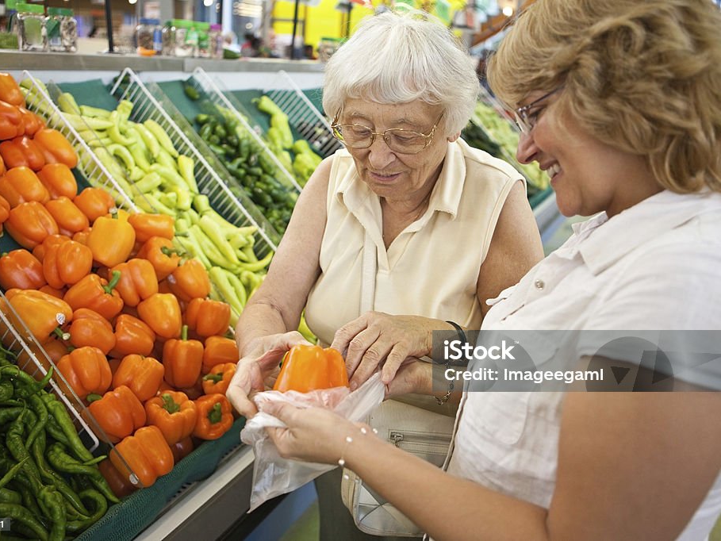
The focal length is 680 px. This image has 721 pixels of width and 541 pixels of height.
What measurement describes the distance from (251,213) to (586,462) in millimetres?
2576

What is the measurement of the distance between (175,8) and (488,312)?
994 cm

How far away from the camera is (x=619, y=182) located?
1.07 m

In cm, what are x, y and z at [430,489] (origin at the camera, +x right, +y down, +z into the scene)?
(11, 34, 105)

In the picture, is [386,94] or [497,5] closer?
[386,94]

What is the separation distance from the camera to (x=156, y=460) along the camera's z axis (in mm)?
1910

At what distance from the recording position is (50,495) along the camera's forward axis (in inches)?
63.5

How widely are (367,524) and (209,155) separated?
2.29 meters

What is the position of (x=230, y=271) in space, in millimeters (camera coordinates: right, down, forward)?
(-582, 5, 3025)

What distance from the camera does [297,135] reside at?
4.69m

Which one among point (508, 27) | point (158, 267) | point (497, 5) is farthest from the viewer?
point (497, 5)

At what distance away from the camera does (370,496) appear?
1598 mm

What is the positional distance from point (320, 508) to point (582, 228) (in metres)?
1.31

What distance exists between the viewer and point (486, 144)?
19.5 ft

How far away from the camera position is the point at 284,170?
3.84 metres

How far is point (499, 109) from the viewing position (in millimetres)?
7608

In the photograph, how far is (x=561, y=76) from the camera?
106cm

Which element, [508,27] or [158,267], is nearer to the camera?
[508,27]

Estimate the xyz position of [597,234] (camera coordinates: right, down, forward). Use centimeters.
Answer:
(37, -6, 106)

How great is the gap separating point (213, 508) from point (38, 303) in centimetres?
81

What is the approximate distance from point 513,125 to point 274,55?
299 cm

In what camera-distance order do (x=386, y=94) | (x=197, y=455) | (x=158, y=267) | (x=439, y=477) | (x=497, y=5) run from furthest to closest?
(x=497, y=5) > (x=158, y=267) > (x=197, y=455) > (x=386, y=94) > (x=439, y=477)

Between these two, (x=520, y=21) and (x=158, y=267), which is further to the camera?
(x=158, y=267)
